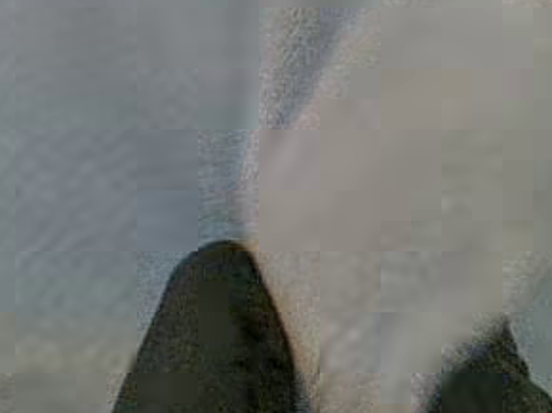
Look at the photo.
- Give me the depth of point [267, 387]. I need it in mm. Format: JSON
- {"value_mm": 67}
- Looking at this photo, what's the depth of point [197, 368] (mm)? Format: JSON
- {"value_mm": 68}
- How distant is point [364, 402] from point [219, 332] (mm)? Format: JSON
- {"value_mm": 15}
- I need the actual distance from point [324, 398] to point [197, 368], not the on-screen one. I need it in mm. Format: JSON
- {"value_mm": 11}
- How far back from the lens is point [269, 402] (mm)? Format: JSON
- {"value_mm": 65}
